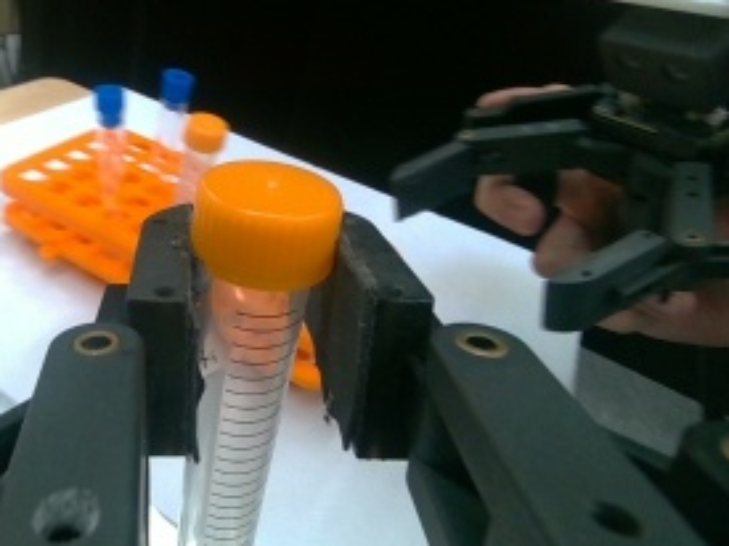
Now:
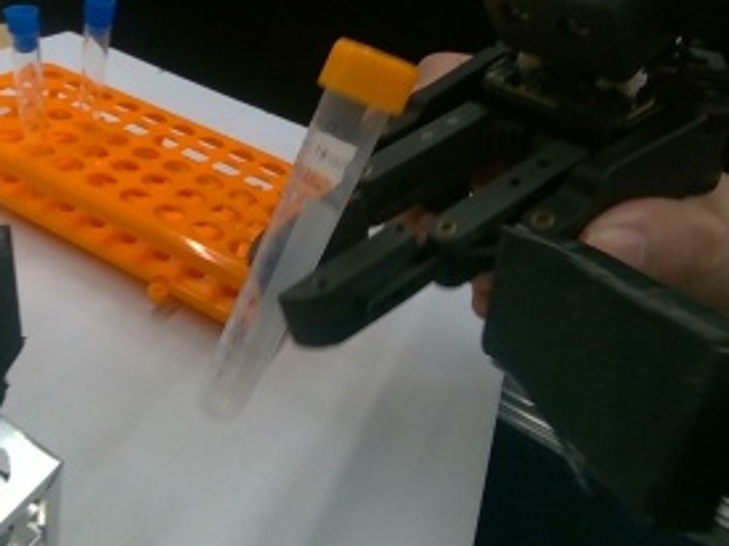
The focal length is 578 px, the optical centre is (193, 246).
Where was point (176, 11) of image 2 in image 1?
[208, 56]
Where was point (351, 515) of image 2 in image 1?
out of view
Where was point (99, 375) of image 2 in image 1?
hidden
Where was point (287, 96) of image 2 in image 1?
[318, 138]
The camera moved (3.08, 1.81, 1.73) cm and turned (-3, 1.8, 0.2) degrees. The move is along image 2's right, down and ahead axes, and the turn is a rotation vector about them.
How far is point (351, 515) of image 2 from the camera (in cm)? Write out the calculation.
In image 1: out of view, so can't triangulate
Depth ≈ 24.0 cm
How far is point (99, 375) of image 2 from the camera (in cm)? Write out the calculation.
In image 1: hidden, so can't triangulate
Depth ≈ 27.5 cm
